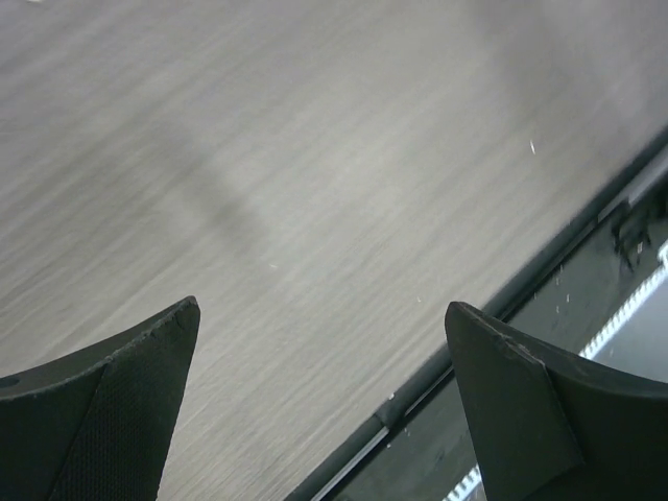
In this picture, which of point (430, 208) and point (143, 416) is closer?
point (143, 416)

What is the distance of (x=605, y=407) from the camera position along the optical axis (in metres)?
0.06

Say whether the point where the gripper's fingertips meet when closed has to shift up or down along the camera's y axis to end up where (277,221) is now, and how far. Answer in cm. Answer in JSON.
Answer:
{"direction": "up", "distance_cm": 4.3}

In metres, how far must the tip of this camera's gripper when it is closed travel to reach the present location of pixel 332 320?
0.21

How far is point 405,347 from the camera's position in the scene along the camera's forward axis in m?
0.39

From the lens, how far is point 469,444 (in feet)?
1.41

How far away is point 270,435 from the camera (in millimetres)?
351

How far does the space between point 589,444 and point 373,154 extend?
300 mm

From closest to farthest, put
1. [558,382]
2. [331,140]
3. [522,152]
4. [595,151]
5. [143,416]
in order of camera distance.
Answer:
1. [558,382]
2. [143,416]
3. [331,140]
4. [522,152]
5. [595,151]

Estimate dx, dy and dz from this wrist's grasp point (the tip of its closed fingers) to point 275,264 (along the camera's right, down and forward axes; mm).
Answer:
(-45, -9, 180)

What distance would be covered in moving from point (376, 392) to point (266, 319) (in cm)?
13.1

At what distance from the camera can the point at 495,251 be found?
408 millimetres

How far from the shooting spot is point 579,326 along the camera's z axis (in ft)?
1.52

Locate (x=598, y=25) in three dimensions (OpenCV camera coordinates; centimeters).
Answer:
(26.8, -23.1, 41.2)

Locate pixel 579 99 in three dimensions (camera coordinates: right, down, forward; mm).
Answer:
(252, -158, 418)

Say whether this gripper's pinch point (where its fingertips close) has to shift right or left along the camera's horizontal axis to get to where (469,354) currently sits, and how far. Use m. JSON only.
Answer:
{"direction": "right", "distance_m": 0.044}

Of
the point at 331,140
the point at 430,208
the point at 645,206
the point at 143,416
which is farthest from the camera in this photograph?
the point at 645,206

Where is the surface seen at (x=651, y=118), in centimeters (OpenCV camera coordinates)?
(35.9, -15.2, 46.0)

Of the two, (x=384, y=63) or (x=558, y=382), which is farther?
(x=384, y=63)

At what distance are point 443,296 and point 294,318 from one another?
147 millimetres

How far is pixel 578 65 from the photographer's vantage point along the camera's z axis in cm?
41.1

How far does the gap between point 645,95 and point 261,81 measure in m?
0.43

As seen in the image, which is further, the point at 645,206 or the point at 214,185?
the point at 645,206

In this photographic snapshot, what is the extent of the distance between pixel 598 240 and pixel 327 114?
0.34 m

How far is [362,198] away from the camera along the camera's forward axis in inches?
13.70

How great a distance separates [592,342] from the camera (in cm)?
47.6

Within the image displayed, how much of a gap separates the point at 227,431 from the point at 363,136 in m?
0.27
